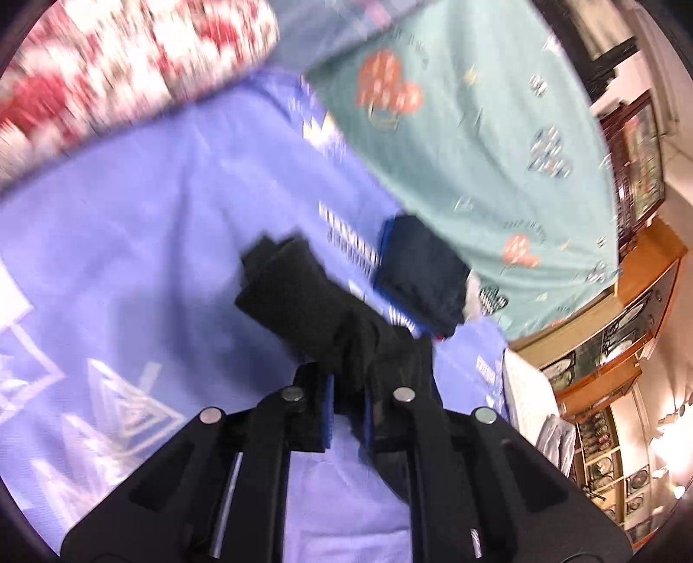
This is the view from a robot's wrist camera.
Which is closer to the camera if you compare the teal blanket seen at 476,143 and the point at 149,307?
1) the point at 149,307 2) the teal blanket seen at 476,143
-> 1
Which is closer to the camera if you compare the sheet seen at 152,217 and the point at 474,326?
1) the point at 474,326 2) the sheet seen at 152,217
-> 2
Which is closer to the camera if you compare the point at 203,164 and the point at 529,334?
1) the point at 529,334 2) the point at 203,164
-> 2
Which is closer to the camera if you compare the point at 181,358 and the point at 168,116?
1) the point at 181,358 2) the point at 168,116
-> 1
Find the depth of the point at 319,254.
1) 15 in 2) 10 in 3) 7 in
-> 1
